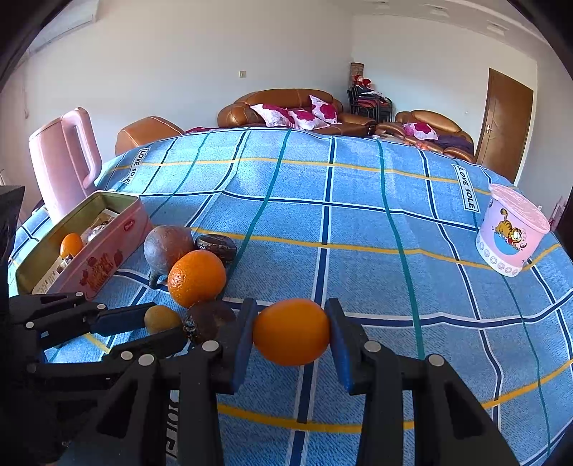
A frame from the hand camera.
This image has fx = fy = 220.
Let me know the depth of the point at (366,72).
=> Close to 2940 millimeters.
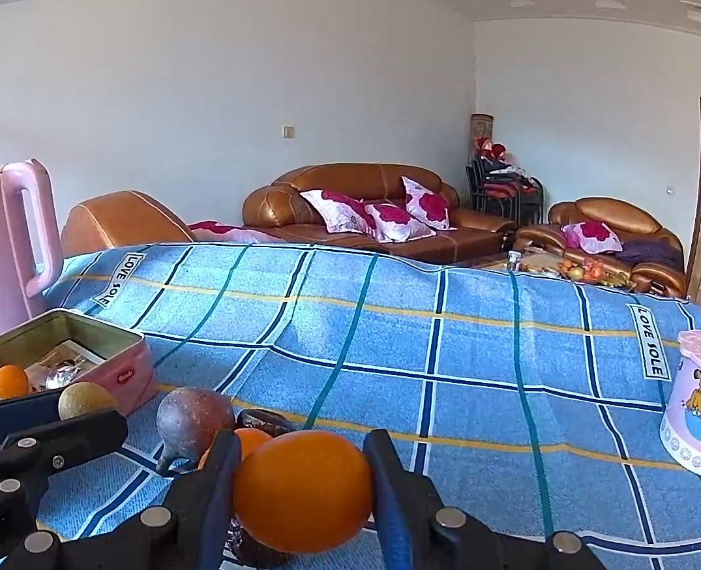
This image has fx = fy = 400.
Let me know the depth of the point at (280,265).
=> Close to 441 millimeters.
